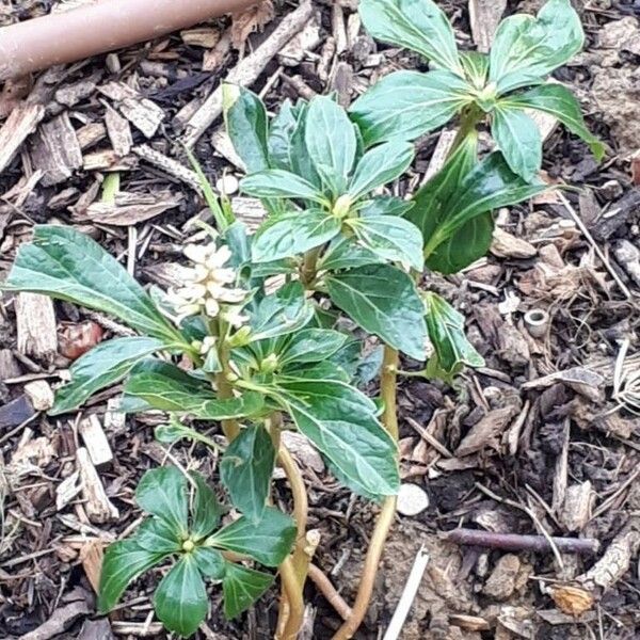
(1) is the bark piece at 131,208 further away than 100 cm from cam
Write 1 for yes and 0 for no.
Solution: 0
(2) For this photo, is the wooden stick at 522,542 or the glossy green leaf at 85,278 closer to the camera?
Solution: glossy green leaf
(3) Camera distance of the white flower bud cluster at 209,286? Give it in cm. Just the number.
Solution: 53.2
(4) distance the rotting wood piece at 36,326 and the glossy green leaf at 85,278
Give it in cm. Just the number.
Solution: 21.3
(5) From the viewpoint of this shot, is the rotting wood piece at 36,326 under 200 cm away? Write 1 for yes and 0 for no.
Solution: 1
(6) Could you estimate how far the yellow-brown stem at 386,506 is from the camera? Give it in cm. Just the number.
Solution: 68.2
